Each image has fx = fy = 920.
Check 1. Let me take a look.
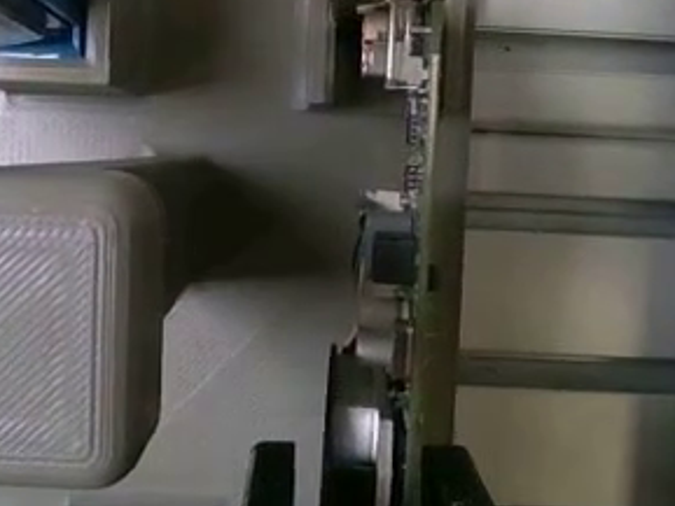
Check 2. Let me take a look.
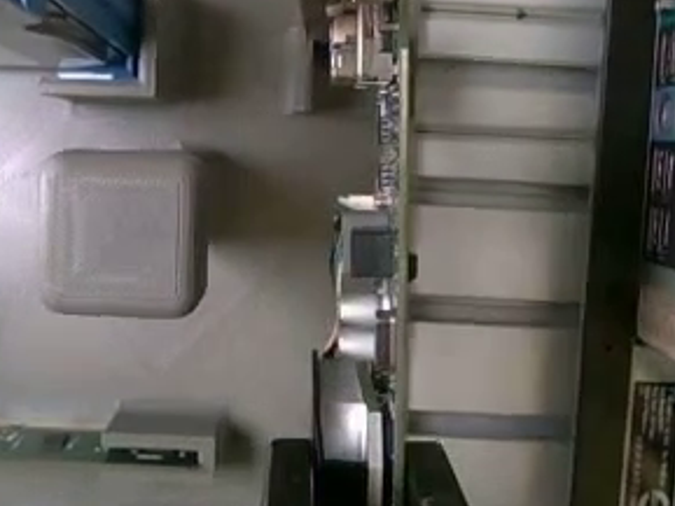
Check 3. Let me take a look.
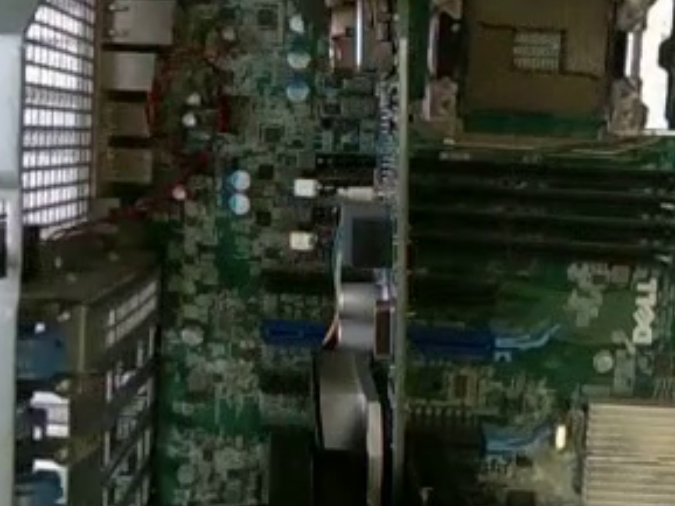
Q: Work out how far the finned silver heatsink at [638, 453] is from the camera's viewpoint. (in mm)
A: 369 millimeters
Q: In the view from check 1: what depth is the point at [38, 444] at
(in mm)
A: 81 millimeters
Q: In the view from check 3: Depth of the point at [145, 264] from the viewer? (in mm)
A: 341 millimeters
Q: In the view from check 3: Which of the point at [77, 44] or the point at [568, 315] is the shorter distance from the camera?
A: The point at [77, 44]
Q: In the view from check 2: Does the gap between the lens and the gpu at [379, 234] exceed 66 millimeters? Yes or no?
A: Yes
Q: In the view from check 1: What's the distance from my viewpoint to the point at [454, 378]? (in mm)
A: 229 millimeters
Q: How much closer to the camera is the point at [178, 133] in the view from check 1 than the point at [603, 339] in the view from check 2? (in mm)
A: 82 millimeters
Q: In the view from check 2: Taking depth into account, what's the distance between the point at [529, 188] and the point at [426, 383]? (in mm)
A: 74 millimeters
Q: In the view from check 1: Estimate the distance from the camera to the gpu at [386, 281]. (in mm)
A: 153 millimeters
